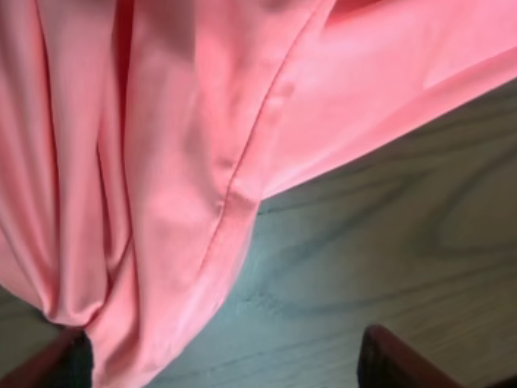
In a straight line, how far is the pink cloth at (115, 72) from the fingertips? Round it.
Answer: About 8 centimetres.
